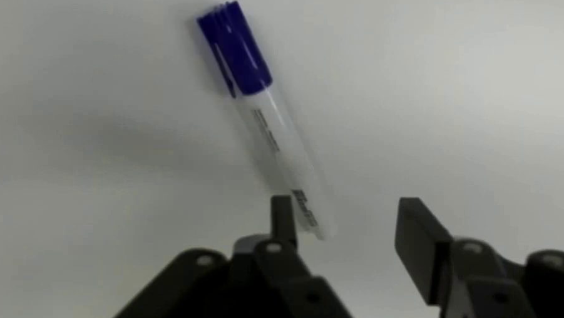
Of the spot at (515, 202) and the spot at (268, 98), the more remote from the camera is the spot at (515, 202).
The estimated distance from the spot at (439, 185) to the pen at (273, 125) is 4.5 inches.
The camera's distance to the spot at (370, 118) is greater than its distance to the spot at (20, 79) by 2.4 inches.
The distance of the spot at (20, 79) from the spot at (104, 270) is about 3.9 inches.
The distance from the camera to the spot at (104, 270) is 8.9 inches.
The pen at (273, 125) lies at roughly 9.0 inches from the camera.
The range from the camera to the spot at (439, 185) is 11.0 inches.
